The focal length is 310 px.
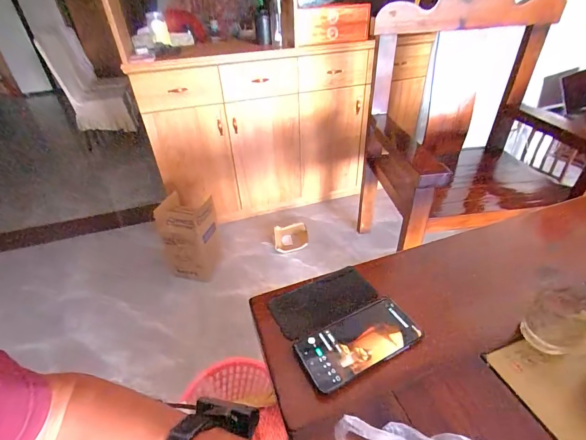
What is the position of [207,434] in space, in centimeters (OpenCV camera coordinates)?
(-8.1, 20.5, 29.5)

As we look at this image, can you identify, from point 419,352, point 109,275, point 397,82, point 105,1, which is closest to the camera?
point 419,352

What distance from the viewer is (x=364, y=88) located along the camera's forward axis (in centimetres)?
167.3

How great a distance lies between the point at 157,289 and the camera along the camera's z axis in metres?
1.436

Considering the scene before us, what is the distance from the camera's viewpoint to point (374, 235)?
1.650 metres

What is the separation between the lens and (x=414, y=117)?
2.037 m

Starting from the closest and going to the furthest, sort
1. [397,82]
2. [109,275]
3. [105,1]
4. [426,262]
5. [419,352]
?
[419,352]
[426,262]
[105,1]
[109,275]
[397,82]

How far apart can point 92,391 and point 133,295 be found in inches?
48.32

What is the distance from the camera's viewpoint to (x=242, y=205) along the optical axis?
1.757 meters

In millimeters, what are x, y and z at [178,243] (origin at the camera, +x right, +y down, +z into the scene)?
(-510, 103, 1382)

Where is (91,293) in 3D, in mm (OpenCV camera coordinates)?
(-934, 339, 1435)

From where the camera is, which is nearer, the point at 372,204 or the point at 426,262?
the point at 426,262

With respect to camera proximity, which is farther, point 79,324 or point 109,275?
point 109,275

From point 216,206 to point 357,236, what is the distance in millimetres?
812

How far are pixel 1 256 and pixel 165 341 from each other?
40.38 inches

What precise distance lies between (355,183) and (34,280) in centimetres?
176.2

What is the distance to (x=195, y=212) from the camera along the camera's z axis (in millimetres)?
1315

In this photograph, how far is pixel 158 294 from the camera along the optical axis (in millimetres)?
1414

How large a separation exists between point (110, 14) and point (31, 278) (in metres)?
1.235

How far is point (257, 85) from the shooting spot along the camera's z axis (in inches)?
57.70

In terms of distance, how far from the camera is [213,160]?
1609 mm

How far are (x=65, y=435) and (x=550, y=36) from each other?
2.706 m
